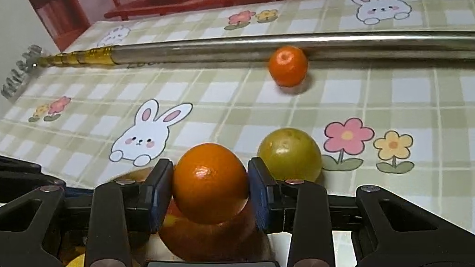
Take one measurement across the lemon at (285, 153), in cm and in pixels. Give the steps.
True size ≈ 4.6 cm
Edges: (257, 152), (321, 155)
Apparent size = √((321 − 257)² + (155 − 152)²) = 64 px
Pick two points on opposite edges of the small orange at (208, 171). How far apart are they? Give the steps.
True size ≈ 3.2 cm
Edges: (207, 143), (212, 223)
Apparent size = √((212 − 207)² + (223 − 143)²) = 80 px
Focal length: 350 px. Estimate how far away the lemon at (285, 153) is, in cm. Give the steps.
Distance from the camera = focal length × true size / apparent size = 350 × 4.6 / 64 = 25.2 cm
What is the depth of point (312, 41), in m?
0.34
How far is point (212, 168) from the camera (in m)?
0.13
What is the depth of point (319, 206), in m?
0.08
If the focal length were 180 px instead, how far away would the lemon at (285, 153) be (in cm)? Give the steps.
Distance from the camera = focal length × true size / apparent size = 180 × 4.6 / 64 = 12.9 cm
